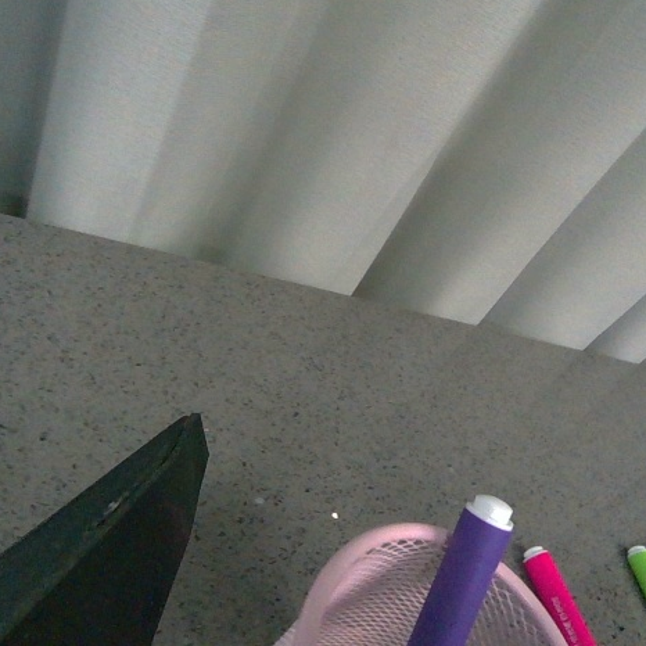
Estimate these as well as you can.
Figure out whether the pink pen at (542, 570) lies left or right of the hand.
right
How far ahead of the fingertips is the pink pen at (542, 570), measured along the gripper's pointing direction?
about 13 cm
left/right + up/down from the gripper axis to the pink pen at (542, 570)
right 9 cm, down 21 cm
